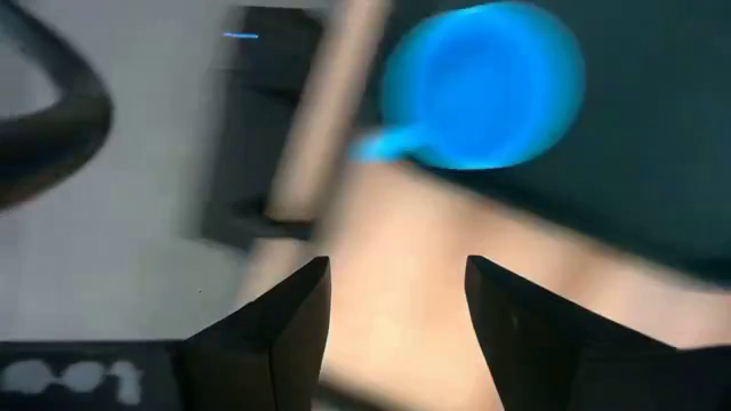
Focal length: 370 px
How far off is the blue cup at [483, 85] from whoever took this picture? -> 8.1 inches
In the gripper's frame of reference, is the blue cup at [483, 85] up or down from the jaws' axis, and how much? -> 2.0 inches up
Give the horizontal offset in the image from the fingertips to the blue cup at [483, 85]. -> 2.1 inches right
